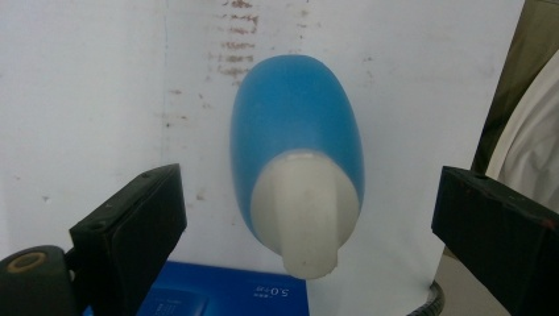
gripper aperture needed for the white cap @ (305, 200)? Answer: Around 3.2 cm
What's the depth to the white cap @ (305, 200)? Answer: Around 7.8 cm
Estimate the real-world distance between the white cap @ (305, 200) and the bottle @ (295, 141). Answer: Around 2.2 cm
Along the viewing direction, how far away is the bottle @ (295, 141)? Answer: Around 9.3 cm
